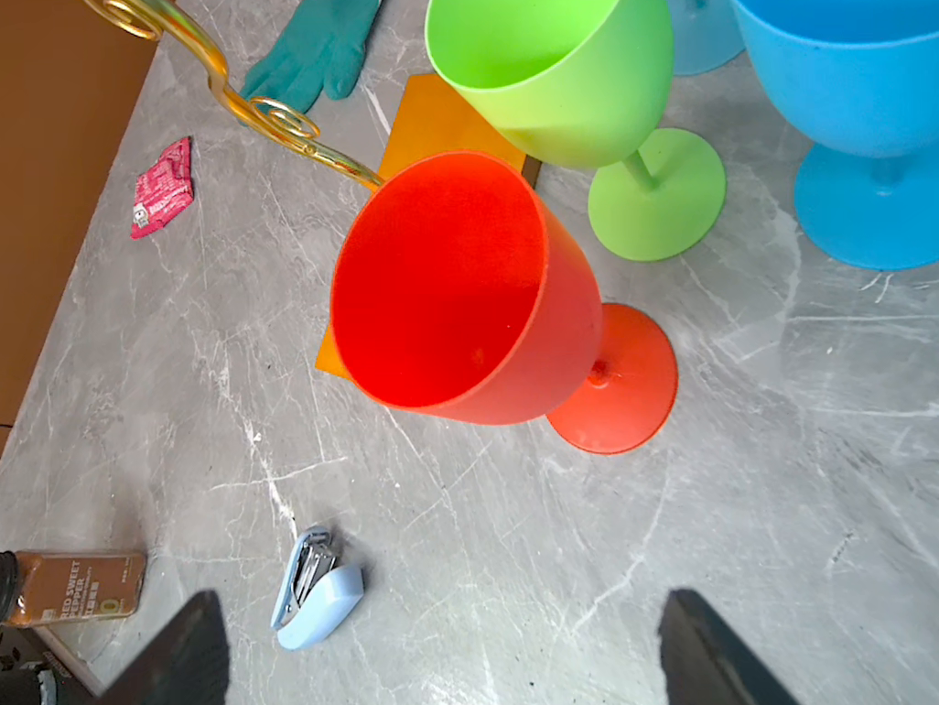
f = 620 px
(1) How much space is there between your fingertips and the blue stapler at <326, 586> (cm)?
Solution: Around 29.0 cm
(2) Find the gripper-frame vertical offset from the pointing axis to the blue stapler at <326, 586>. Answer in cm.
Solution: Down 22.1 cm
